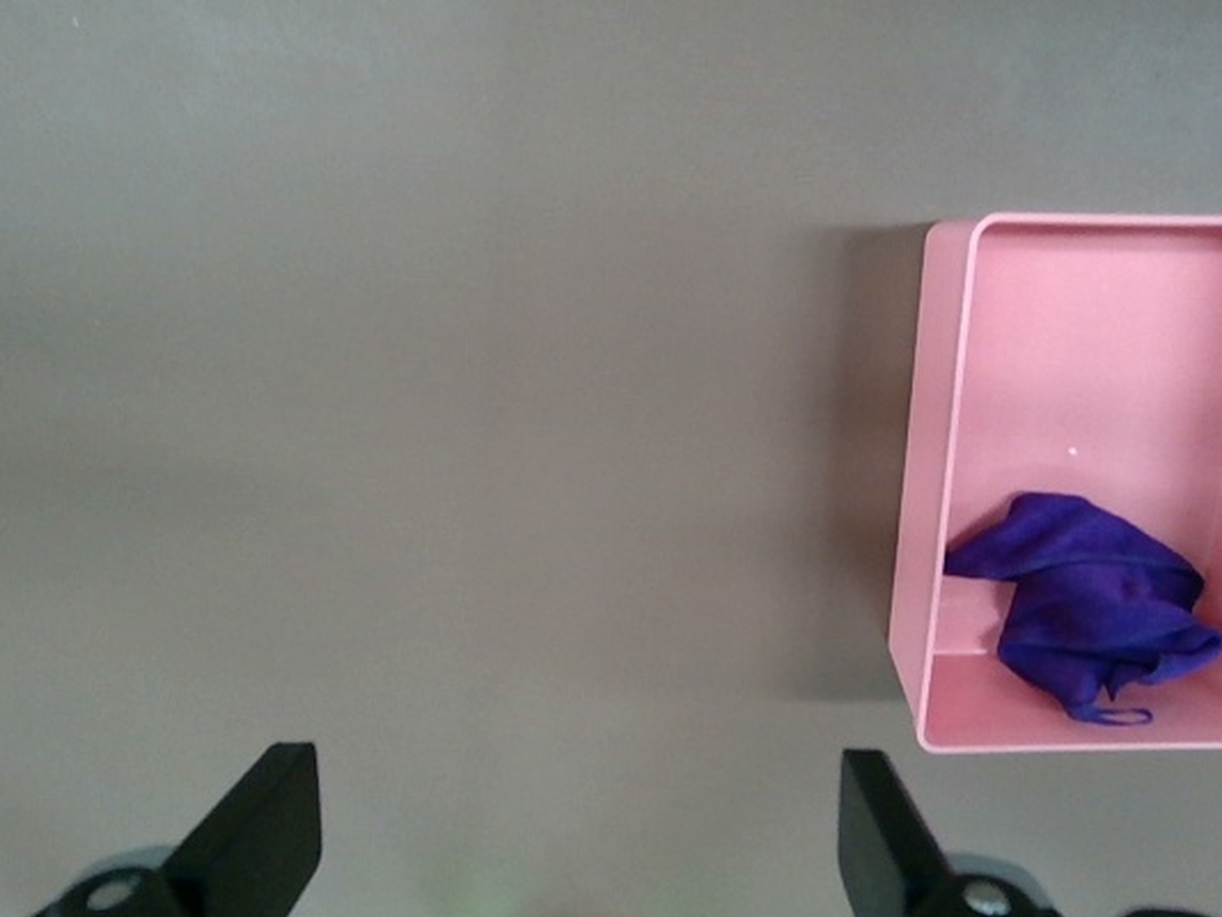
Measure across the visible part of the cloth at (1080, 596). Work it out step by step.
Physical size ≈ 14.2 cm
Edge pixels: (1006, 519), (1164, 682)
Apparent size = √((1164 − 1006)² + (682 − 519)²) = 227 px
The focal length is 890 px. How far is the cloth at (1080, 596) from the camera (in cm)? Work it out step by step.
Distance from the camera = focal length × physical size ÷ apparent size = 890 × 14.2 ÷ 227 = 55.7 cm
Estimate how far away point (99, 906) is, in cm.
10.3
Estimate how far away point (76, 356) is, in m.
0.560
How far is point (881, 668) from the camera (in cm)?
64.2
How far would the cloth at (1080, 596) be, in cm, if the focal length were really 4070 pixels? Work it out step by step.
Distance from the camera = focal length × physical size ÷ apparent size = 4070 × 14.2 ÷ 227 = 254.6 cm
